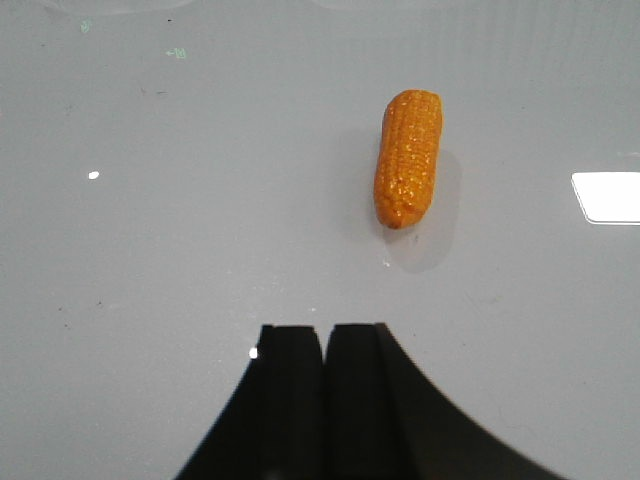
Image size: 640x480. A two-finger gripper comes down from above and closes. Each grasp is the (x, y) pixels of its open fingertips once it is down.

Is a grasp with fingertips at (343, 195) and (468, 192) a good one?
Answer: Yes

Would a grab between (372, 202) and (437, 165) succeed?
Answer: No

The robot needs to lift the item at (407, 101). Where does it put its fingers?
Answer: [[364, 169], [452, 172]]

